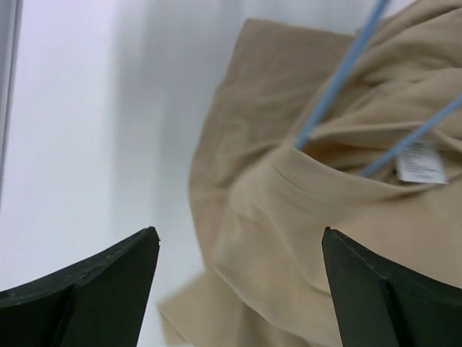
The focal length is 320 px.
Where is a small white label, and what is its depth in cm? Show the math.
Position in the image: (418, 164)
Edge pixels: (396, 162), (441, 162)
Span in the image = 441 - 396 = 45 px
True span: about 3.2 cm
Depth = focal length * true span / span in the image = 320 * 3.2 / 45 = 22.8 cm
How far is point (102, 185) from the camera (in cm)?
36.4
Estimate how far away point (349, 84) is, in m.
0.26
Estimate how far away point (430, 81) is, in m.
0.23
